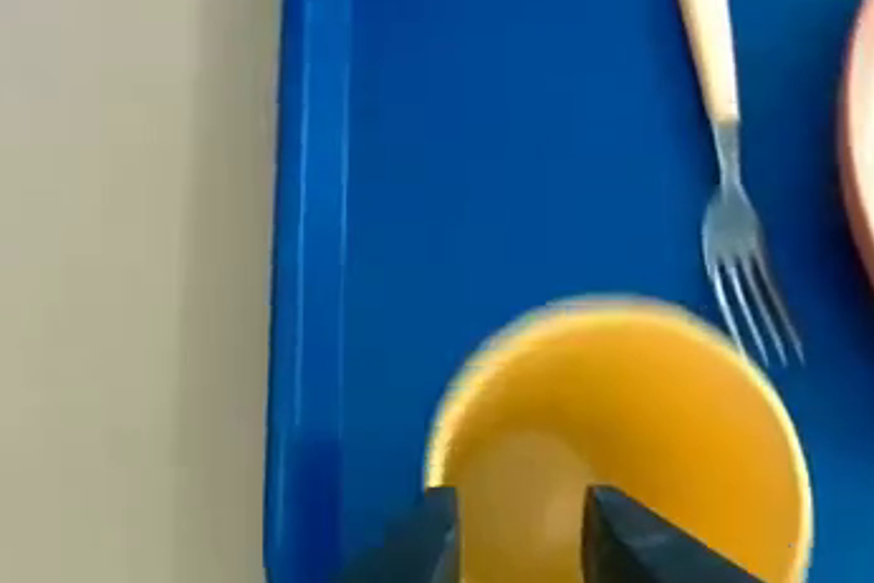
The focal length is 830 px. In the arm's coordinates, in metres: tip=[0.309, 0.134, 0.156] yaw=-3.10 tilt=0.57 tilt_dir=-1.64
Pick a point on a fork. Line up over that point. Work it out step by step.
Fork: at (754, 309)
Going straight down, the gripper lands at: (460, 553)
Offset right in the picture: about 0.108 m
Offset up in the picture: about 0.088 m
Picture right, in the arm's axes = (cos(yaw), sin(yaw)) = (cos(-3.10), sin(-3.10)) = (-0.999, -0.042)
Picture up, in the arm's axes = (-sin(yaw), cos(yaw)) = (0.042, -0.999)
Move = offset right * picture right + offset up * picture up = 0.108 * (-0.999, -0.042) + 0.088 * (0.042, -0.999) = (-0.104, -0.092) m
New position = tip + move = (0.309, 0.134) + (-0.104, -0.092) = (0.205, 0.042) m
Distance to move = sqrt((-0.104)^2 + (-0.092)^2) = 0.139 m
Lined up before the move (within 0.02 m)? 0.139 >= 0.02, so no
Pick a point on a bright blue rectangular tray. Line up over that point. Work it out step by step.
Bright blue rectangular tray: at (496, 145)
Going straight down, the gripper lands at: (460, 553)
Offset right in the picture: about 0.012 m
Offset up in the picture: about 0.146 m
Picture right, in the arm's axes = (cos(yaw), sin(yaw)) = (cos(-3.10), sin(-3.10)) = (-0.999, -0.042)
Picture up, in the arm's axes = (-sin(yaw), cos(yaw)) = (0.042, -0.999)
Move = offset right * picture right + offset up * picture up = 0.012 * (-0.999, -0.042) + 0.146 * (0.042, -0.999) = (-0.006, -0.146) m
New position = tip + move = (0.309, 0.134) + (-0.006, -0.146) = (0.303, -0.012) m
Distance to move = sqrt((-0.006)^2 + (-0.146)^2) = 0.146 m
Lined up before the move (within 0.02 m)? 0.146 >= 0.02, so no
